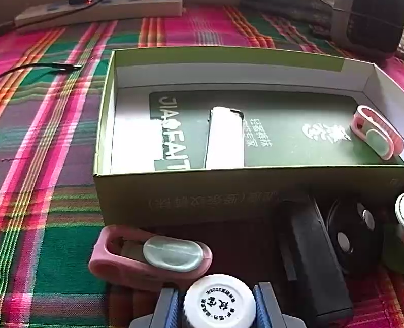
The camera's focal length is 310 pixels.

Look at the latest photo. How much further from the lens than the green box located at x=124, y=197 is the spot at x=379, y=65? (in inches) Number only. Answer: 10.4
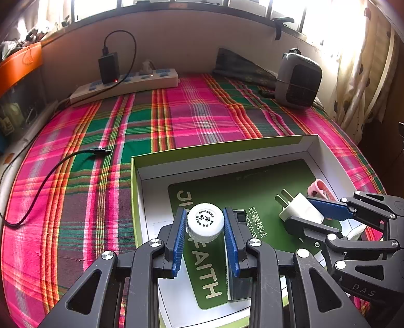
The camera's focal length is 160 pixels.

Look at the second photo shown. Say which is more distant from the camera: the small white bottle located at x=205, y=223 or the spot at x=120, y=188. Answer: spot at x=120, y=188
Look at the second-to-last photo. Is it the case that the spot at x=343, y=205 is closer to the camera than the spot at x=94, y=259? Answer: No
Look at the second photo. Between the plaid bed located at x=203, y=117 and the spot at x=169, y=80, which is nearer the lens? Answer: plaid bed located at x=203, y=117
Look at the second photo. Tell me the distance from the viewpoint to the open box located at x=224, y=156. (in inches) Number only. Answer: 6.4
